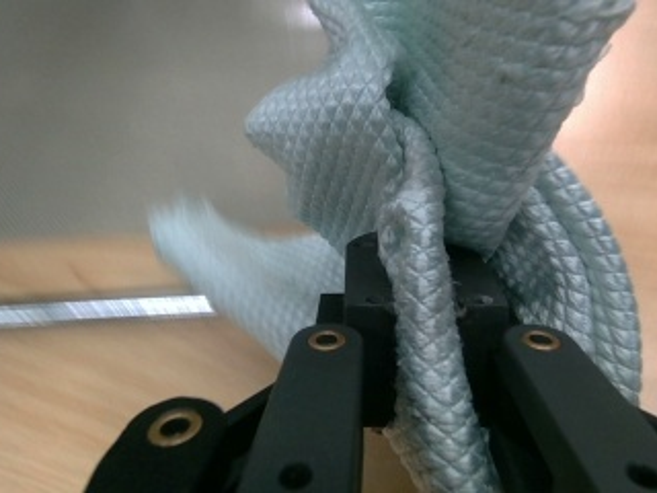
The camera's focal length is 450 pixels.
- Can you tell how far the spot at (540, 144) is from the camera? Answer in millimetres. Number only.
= 72
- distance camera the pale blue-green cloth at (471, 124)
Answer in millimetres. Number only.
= 73
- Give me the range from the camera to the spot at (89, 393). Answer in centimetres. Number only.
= 13.0
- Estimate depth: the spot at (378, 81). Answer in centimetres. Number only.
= 8.3
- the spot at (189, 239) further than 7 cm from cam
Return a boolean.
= true
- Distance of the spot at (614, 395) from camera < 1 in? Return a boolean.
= false
